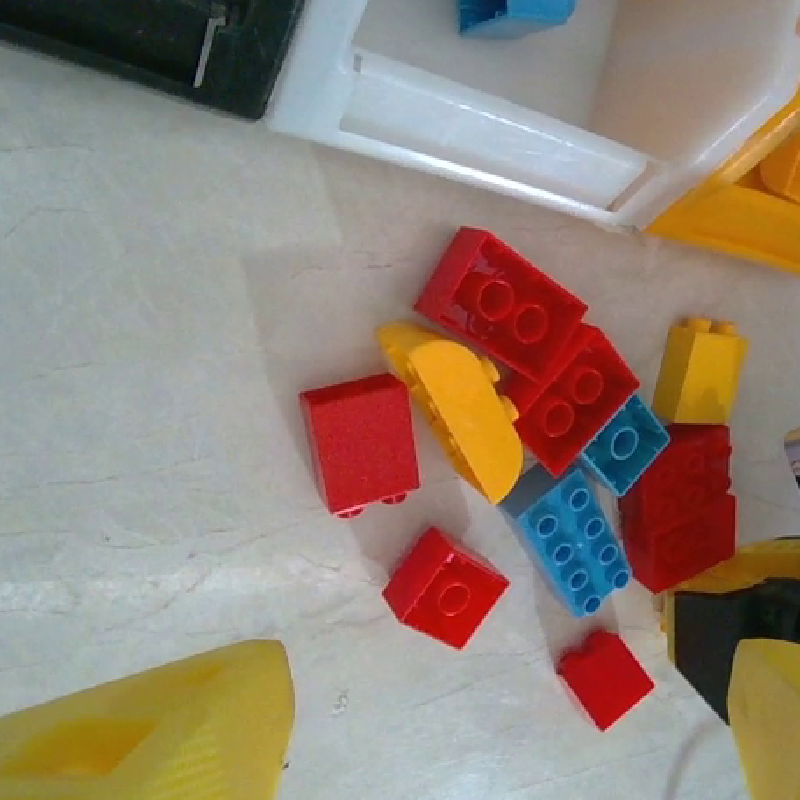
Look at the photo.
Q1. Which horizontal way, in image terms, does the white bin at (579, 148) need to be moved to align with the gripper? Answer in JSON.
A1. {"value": "left"}

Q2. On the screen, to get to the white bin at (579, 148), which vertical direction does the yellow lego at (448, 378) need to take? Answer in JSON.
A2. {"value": "up"}

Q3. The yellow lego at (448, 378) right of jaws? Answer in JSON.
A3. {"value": false}

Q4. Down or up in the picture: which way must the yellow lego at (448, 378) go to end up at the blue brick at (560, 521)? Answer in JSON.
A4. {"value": "down"}

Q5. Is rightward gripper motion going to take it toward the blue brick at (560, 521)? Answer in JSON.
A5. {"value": true}

